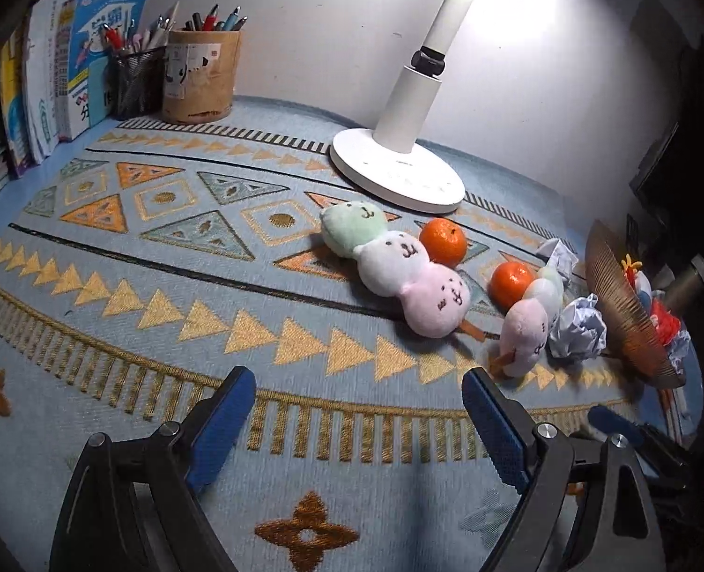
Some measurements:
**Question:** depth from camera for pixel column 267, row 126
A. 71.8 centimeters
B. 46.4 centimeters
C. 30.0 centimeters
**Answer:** C.

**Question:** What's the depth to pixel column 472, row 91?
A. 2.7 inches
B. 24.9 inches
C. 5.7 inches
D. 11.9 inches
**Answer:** D.

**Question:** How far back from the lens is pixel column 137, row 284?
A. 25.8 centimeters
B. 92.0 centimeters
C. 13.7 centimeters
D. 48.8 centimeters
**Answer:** C.

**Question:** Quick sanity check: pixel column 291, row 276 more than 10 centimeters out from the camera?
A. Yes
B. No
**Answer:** A.

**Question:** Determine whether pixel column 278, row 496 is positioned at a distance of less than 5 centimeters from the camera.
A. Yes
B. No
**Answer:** B.

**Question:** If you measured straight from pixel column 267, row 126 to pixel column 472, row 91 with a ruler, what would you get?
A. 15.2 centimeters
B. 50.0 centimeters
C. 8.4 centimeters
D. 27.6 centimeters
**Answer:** D.

